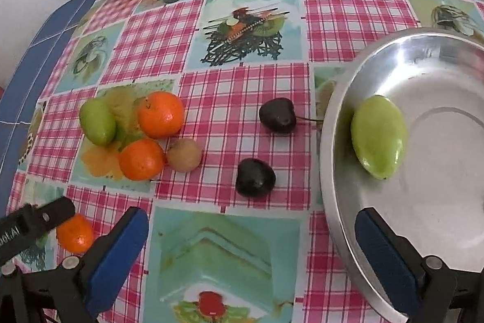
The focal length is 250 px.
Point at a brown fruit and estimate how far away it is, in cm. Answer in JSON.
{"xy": [183, 154], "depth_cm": 17.6}
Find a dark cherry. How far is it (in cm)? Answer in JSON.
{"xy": [256, 177], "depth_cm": 15.9}
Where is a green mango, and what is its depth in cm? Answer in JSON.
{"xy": [379, 131], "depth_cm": 13.8}
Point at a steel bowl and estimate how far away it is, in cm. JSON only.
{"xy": [438, 192], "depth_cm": 14.1}
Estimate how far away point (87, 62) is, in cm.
30.0
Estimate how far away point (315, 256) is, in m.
0.147
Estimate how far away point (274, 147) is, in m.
0.185
